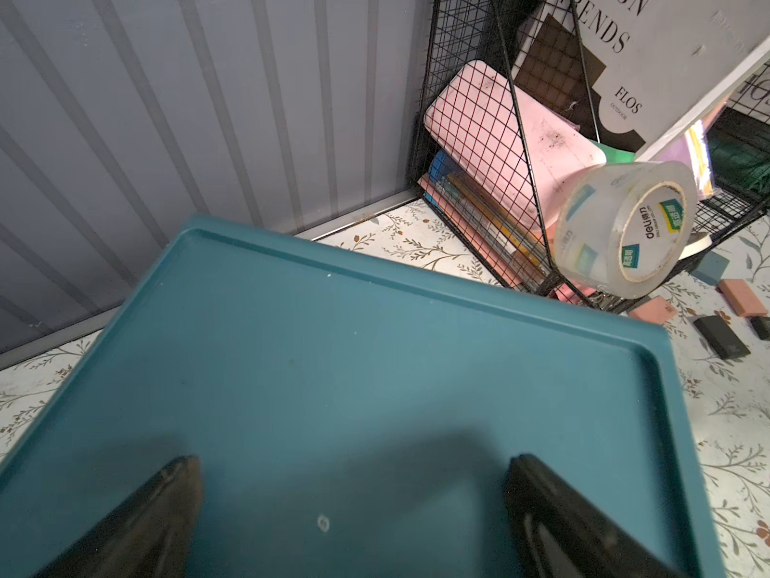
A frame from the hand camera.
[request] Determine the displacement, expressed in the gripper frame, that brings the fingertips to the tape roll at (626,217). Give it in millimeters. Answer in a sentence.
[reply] Seen from the gripper's frame, the fingertips reach the tape roll at (626,217) by moving 221 mm right, 18 mm up and 189 mm forward.
